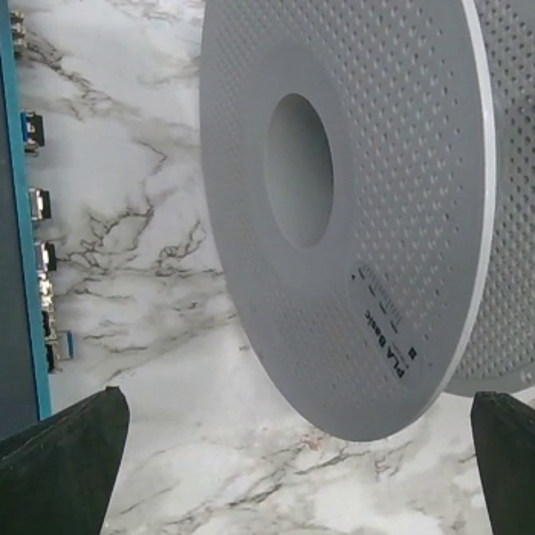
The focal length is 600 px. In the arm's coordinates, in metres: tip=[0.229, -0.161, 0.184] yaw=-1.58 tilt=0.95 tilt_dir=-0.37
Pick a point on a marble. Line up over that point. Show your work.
Marble: at (248, 515)
Spot straight below the gripper: (169, 367)
Gap right in the picture ≈ 0.043 m
Gap up in the picture ≈ -0.083 m
Picture right, in the arm's axes = (cos(yaw), sin(yaw)) = (cos(-1.58), sin(-1.58)) = (-0.009, -1.000)
Picture up, in the arm's axes = (-sin(yaw), cos(yaw)) = (1.000, -0.009)
Move = gap right · picture right + gap up · picture up = 0.043 · (-0.009, -1.000) + (-0.083) · (1.000, -0.009) = (-0.083, -0.042) m
New position = tip + move = (0.229, -0.161) + (-0.083, -0.042) = (0.146, -0.203) m
Distance to move = √((-0.083)² + (-0.042)²) = 0.093 m
Lined up before the move (within 0.02 m)? 0.093 ≥ 0.02, so no
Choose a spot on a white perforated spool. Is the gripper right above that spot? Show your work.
White perforated spool: at (349, 110)
Spot straight below the gripper: (169, 367)
Gap right in the picture ≈ 0.025 m
Gap up in the picture ≈ 0.085 m
Picture right, in the arm's axes = (cos(yaw), sin(yaw)) = (cos(-1.58), sin(-1.58)) = (-0.009, -1.000)
Picture up, in the arm's axes = (-sin(yaw), cos(yaw)) = (1.000, -0.009)
Move = gap right · picture right + gap up · picture up = 0.025 · (-0.009, -1.000) + 0.085 · (1.000, -0.009) = (0.085, -0.026) m
New position = tip + move = (0.229, -0.161) + (0.085, -0.026) = (0.314, -0.187) m
Distance to move = √(0.085² + (-0.026)²) = 0.089 m
Lined up (within 0.02 m)? 0.089 ≥ 0.02, so no
